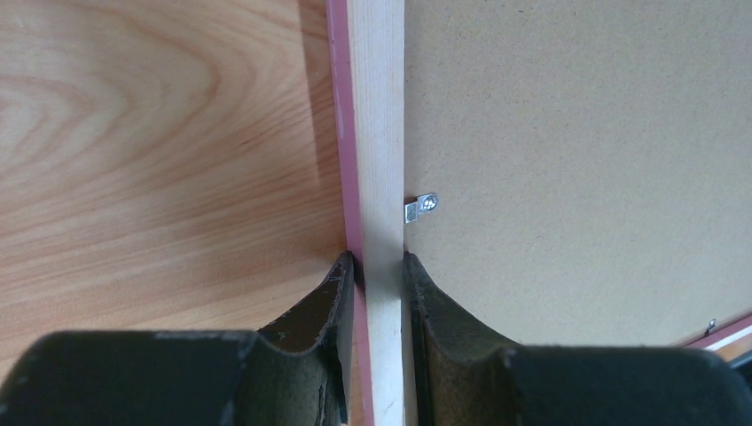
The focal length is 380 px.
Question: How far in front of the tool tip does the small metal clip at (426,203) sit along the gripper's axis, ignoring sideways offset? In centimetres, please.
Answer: about 1.7 cm

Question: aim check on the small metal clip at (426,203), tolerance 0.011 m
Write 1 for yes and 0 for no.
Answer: 0

